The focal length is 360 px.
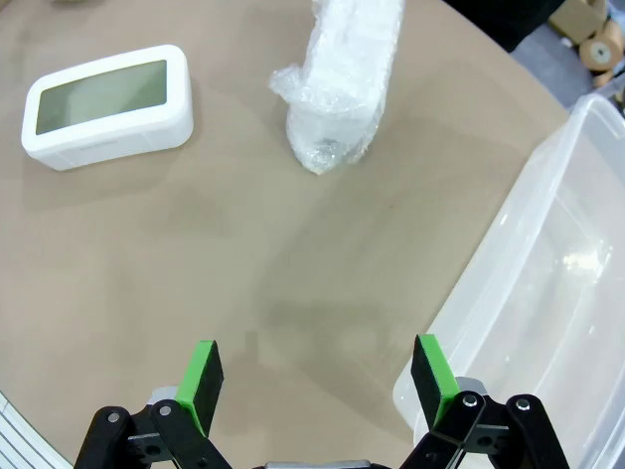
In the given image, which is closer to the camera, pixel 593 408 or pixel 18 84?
pixel 18 84

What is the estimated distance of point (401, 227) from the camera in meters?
0.284

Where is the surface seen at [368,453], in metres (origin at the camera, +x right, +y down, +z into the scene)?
(0.044, 0.173, 0.249)

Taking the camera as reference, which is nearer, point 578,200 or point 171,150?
point 171,150

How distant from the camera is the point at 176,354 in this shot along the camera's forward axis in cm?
24.1

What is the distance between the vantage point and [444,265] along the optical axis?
0.932ft

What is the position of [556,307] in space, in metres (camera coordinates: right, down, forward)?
(0.241, 0.070, 0.295)

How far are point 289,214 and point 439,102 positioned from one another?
0.179m

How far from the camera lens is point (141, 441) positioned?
83 mm

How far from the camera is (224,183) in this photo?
0.878 ft

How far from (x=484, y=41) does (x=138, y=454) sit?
0.458m

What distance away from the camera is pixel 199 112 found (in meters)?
0.274

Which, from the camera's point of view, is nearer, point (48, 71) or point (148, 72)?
point (148, 72)

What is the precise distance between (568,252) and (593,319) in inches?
3.30

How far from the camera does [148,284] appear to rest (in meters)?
0.246

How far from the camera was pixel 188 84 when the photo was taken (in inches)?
9.20

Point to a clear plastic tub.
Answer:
(550, 315)

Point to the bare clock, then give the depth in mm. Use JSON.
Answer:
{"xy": [107, 106], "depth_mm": 217}

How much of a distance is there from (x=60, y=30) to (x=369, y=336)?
16.60 inches
